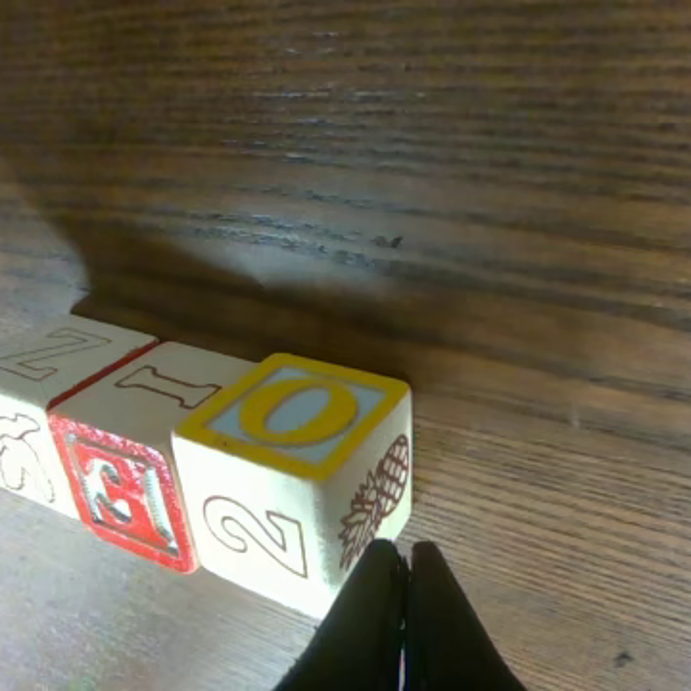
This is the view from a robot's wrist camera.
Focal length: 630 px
Which side of the yellow-faced block at <296, 442> is the red-faced block at <112, 423> on, left or right?
Left

In standard pixel coordinates, does the red-faced block at <112, 423> have a larger x-coordinate than the yellow-faced block at <296, 442>?
No

